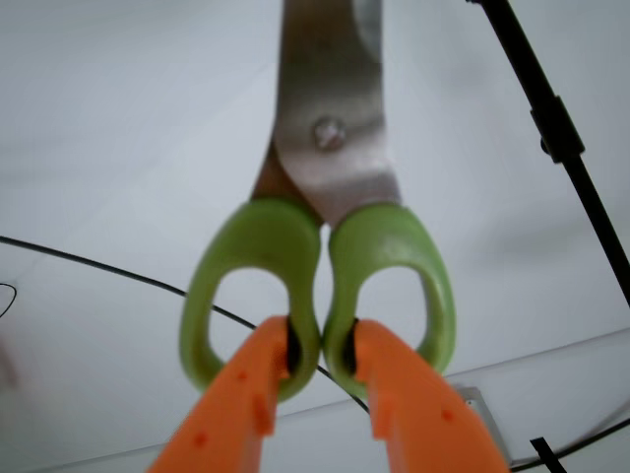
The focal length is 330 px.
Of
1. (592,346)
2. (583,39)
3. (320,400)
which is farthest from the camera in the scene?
(320,400)

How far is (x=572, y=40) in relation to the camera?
0.937 ft

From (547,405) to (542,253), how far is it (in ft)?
0.613

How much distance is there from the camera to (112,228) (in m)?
0.478

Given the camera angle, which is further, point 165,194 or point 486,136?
point 165,194

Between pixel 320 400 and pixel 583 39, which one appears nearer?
pixel 583 39

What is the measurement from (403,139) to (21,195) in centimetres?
42.2

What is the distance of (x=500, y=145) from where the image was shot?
0.325 meters

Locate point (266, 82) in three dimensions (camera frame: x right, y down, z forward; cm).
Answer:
(-6.6, -17.6, 37.0)

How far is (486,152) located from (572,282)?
0.164 m

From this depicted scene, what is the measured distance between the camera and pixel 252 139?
1.289 feet

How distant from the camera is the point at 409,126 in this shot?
1.108 feet

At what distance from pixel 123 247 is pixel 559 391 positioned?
59.1cm

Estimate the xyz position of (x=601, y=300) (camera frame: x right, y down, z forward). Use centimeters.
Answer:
(28.7, 6.0, 34.8)

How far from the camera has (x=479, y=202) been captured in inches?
13.60

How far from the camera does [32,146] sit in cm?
30.6

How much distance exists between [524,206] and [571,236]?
5.6cm

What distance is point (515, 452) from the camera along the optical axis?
0.418 meters

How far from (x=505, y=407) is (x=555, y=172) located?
0.908 feet

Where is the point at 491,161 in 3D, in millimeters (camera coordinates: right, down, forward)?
(163, -80, 331)

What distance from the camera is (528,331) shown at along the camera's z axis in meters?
0.376

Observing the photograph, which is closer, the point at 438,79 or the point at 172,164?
the point at 438,79

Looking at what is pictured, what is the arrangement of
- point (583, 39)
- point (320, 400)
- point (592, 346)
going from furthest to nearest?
point (320, 400) → point (592, 346) → point (583, 39)
